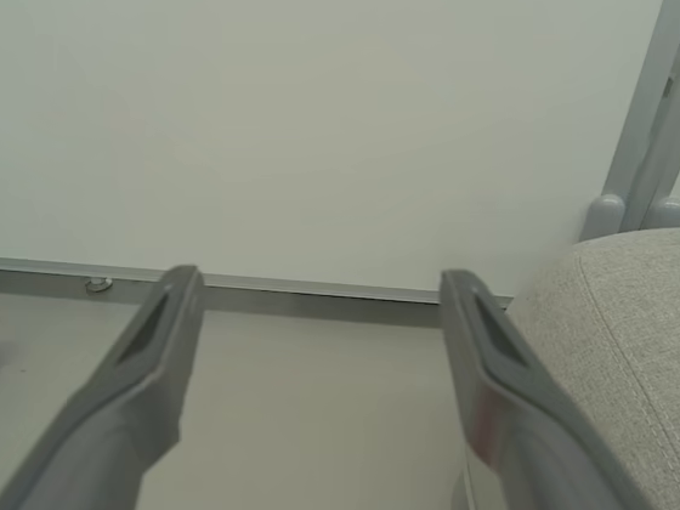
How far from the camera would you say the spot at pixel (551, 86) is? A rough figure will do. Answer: The spot at pixel (551, 86) sits about 644 millimetres away.
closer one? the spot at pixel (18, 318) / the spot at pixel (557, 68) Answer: The spot at pixel (557, 68) is the nearer one.
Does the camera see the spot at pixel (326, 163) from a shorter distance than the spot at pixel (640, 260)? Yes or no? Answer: no
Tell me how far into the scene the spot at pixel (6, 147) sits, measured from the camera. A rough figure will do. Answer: 704 millimetres or so.
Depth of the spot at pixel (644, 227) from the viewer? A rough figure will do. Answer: I'd estimate 725 millimetres.
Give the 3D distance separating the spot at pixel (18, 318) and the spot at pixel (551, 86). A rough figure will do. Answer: About 761 millimetres, straight-line.
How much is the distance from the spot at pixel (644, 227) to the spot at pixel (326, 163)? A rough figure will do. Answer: They're about 384 millimetres apart.
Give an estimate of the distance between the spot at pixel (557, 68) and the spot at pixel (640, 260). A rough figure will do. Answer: roughly 302 millimetres
